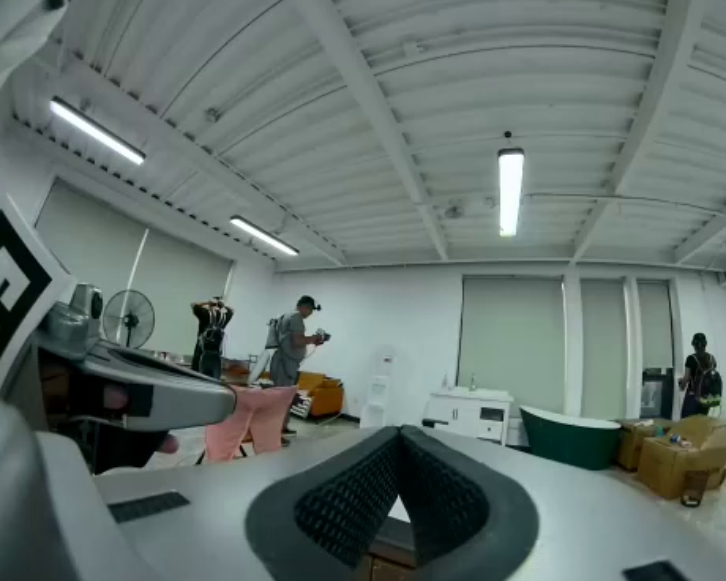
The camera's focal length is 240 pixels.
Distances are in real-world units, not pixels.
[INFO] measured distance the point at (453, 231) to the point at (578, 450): 315.7 cm
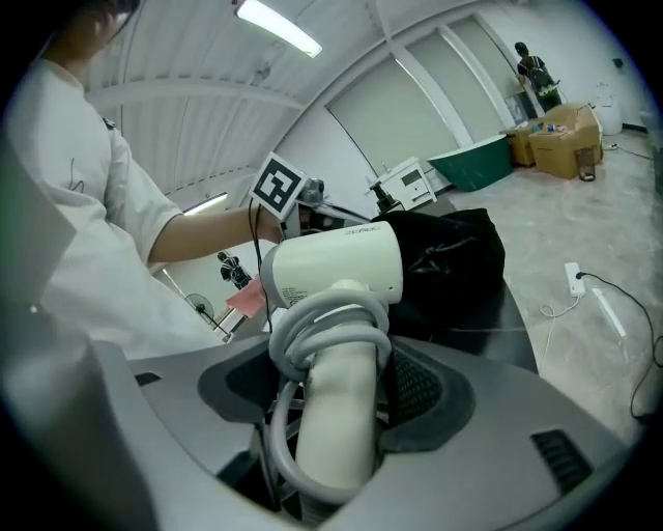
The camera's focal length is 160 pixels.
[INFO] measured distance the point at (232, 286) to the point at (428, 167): 565.8 cm
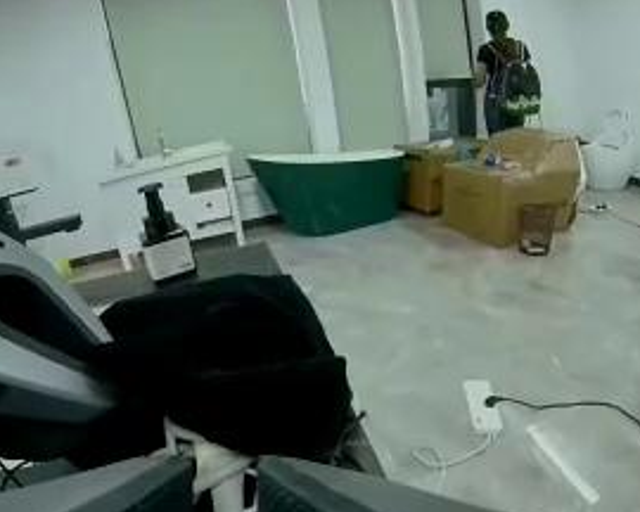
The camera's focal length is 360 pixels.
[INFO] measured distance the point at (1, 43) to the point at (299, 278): 320.9 cm
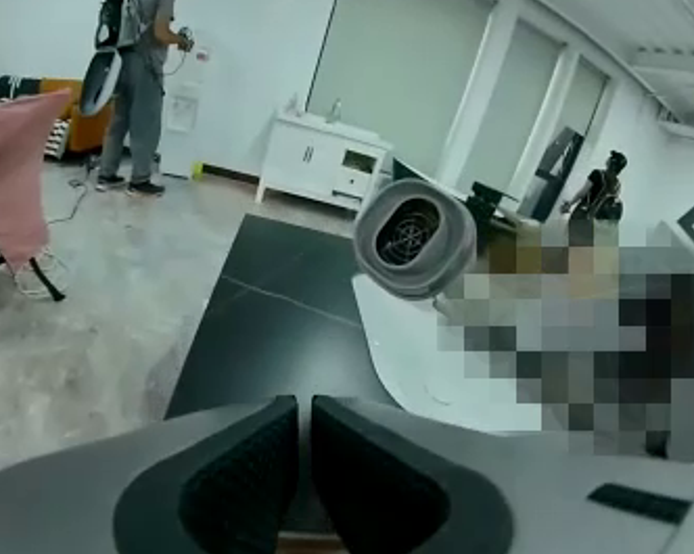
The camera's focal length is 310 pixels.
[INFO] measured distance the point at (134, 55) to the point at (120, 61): 11.0 cm
